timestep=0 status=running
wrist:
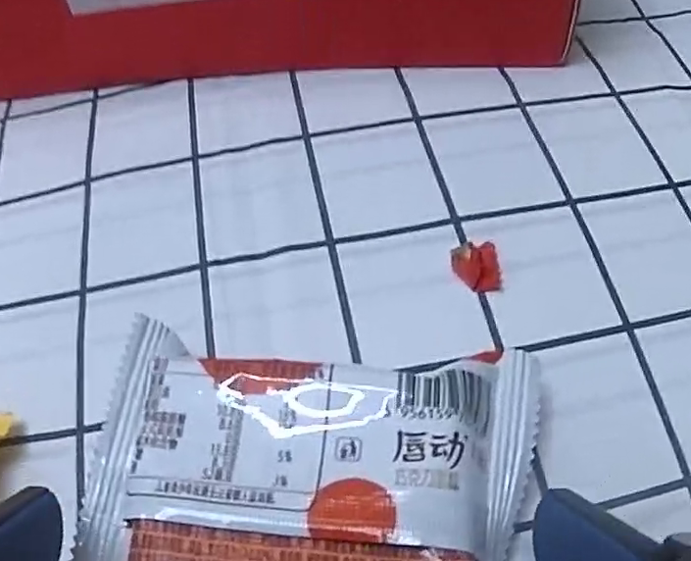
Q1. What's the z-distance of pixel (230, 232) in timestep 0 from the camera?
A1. 21.7 cm

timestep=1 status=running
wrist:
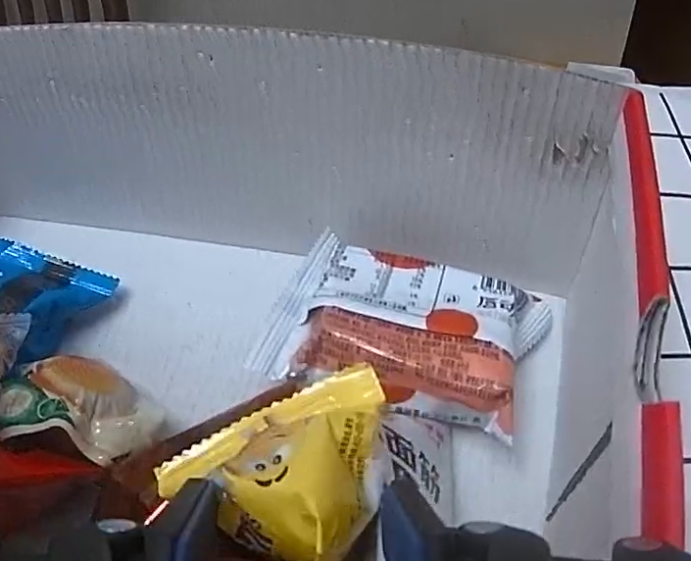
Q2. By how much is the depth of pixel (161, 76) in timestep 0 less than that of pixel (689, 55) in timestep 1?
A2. 151.9 cm

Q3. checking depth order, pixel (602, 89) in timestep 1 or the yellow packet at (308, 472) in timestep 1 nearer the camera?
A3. The yellow packet at (308, 472) in timestep 1

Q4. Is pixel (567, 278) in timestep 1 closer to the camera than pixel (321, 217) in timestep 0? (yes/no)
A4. No

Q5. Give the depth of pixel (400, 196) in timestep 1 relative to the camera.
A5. 26.7 cm

